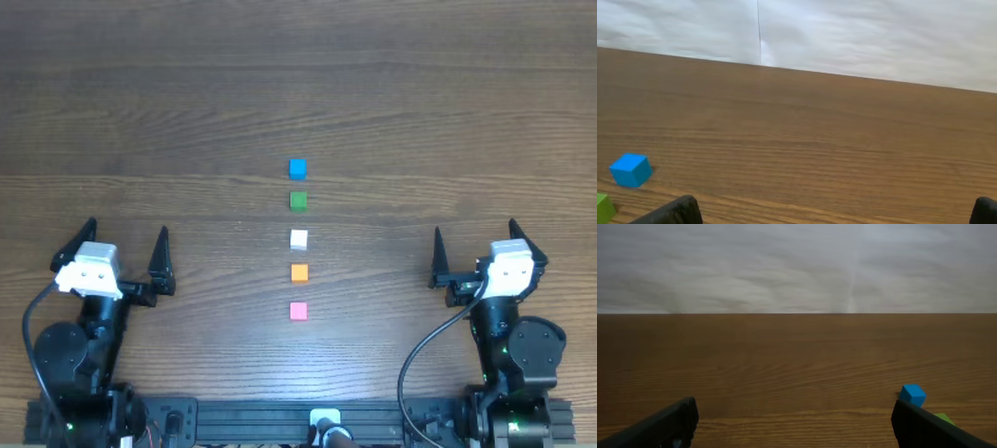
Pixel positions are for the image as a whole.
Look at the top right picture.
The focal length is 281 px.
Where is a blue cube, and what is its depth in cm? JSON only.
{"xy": [631, 171], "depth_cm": 30.6}
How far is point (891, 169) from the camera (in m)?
0.380
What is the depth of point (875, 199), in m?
0.332
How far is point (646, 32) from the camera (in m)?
0.640
